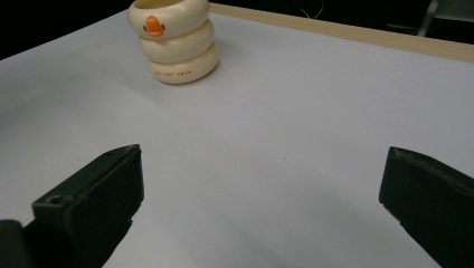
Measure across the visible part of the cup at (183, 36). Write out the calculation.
Real span ~ 9.5 cm
Edge pixels: (140, 45), (213, 31)
Apparent span = sqrt((213 - 140)**2 + (45 - 31)**2) = 74 px
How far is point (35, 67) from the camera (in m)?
0.44
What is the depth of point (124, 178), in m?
0.07
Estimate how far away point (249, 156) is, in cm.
23.5
